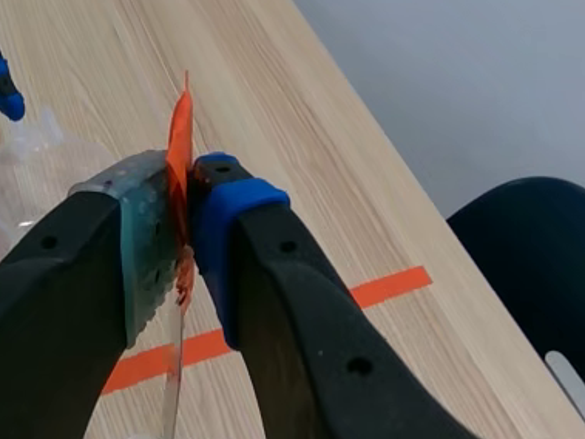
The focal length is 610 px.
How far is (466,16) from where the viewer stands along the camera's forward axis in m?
0.969

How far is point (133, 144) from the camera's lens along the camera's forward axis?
53.6 centimetres

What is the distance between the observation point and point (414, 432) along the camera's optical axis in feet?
0.199

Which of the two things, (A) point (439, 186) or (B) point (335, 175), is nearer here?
(B) point (335, 175)

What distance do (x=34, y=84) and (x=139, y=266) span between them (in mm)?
487

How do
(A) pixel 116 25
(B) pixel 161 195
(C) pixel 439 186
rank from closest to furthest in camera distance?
(B) pixel 161 195
(A) pixel 116 25
(C) pixel 439 186

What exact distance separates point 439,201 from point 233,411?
37.36 inches

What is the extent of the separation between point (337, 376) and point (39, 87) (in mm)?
537

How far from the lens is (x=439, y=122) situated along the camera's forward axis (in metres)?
1.147

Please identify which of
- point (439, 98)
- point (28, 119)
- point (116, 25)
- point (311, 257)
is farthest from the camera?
point (439, 98)

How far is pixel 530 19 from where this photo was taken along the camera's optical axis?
0.962 meters

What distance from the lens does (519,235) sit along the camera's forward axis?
654 millimetres

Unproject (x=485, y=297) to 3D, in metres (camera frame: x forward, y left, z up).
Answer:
(0.599, -0.182, -0.073)

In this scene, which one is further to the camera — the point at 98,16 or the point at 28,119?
the point at 98,16

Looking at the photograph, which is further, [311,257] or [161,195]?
[161,195]

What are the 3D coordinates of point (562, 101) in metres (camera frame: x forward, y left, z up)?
(1.079, -0.473, 0.209)

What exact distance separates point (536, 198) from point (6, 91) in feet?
1.751

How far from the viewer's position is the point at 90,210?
96mm

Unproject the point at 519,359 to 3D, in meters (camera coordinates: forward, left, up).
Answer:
(0.571, -0.202, -0.124)

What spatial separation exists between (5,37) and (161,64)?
0.502 feet

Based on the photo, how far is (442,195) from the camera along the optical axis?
129.7 cm

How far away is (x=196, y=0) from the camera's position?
68.9cm

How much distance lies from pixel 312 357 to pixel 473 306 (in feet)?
1.793
